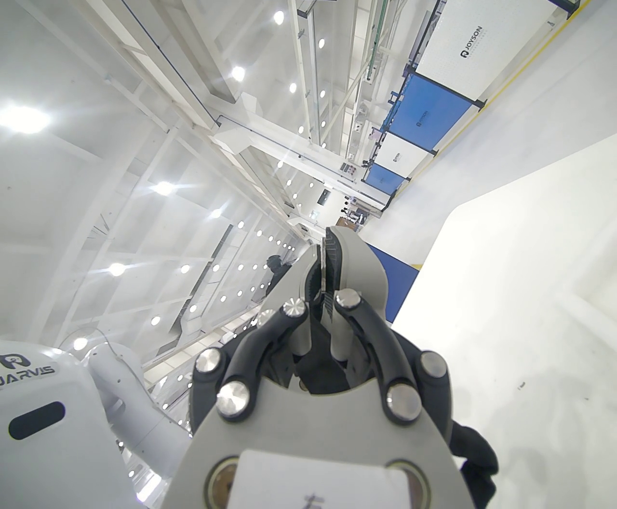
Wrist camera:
**Does the thin metal key at (323,271) sit beyond the 0.3 m mark from the camera?**
no

**Which would the camera see as farther away: point (178,182) or point (321,251)?**
Point (178,182) is more distant.

**i need the depth for point (527,92)**
Roughly 1.80 m from the viewpoint.

